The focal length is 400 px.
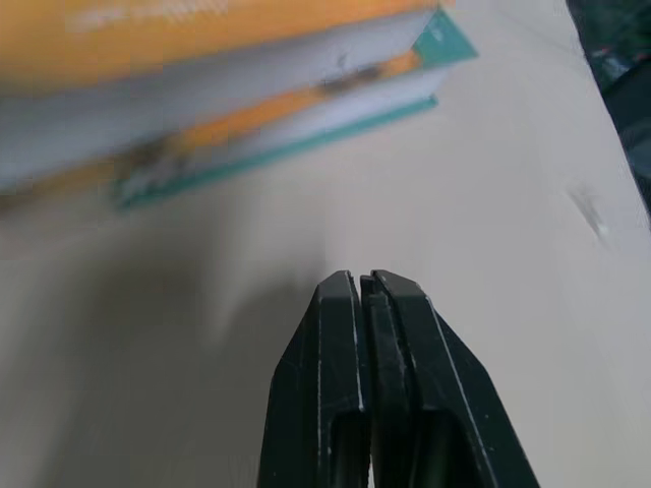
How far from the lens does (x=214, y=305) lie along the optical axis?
117 mm

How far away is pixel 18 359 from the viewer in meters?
0.09

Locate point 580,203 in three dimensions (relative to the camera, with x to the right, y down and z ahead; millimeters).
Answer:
(147, -22, 223)

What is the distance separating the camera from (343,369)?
6.1 centimetres

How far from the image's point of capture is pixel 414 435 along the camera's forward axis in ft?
0.19

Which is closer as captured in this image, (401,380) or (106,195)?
(401,380)

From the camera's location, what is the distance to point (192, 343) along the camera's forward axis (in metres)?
0.11

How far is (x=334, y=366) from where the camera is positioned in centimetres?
6.1

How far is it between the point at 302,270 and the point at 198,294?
0.04 m

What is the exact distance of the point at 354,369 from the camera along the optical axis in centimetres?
6.1

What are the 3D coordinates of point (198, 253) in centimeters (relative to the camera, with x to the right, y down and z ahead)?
(-3.8, 0.4, 12.4)

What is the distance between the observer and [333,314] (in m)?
0.07

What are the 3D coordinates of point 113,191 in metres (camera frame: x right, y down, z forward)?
(-0.063, -0.015, 0.120)

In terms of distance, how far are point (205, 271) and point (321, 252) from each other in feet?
0.13

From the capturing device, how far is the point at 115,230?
117 millimetres

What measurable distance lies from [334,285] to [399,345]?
20 millimetres

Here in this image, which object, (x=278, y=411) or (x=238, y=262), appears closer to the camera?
(x=278, y=411)

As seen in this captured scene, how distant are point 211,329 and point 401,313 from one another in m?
0.06

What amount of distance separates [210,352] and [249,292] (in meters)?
0.02

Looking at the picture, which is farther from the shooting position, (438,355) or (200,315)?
(200,315)

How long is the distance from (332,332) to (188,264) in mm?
69
